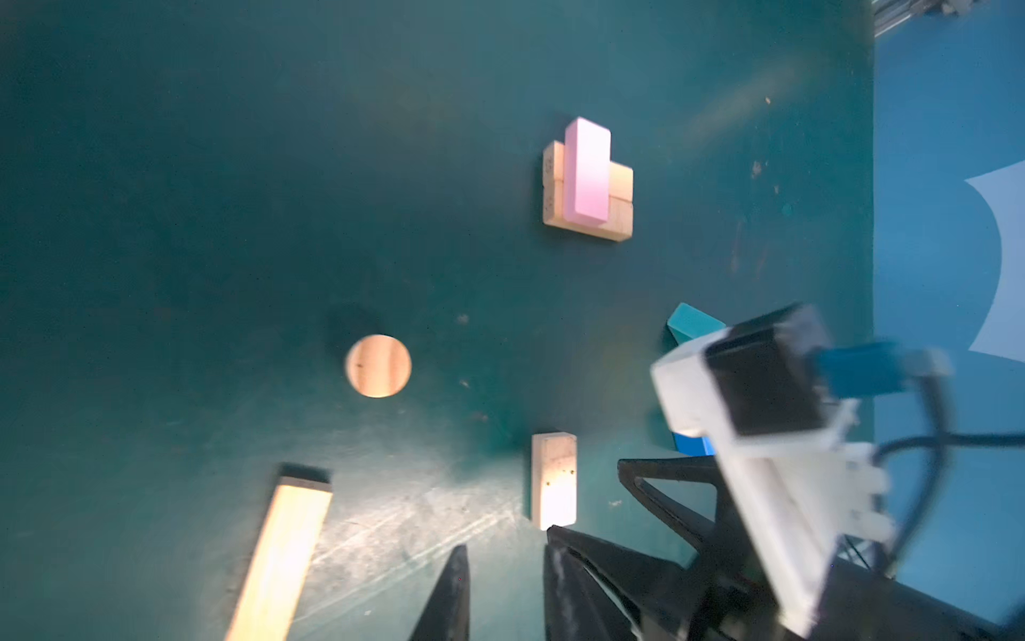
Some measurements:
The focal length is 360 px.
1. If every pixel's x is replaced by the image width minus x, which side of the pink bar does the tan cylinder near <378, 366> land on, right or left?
Right.
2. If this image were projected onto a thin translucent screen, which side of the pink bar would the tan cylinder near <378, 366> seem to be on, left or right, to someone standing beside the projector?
Left.
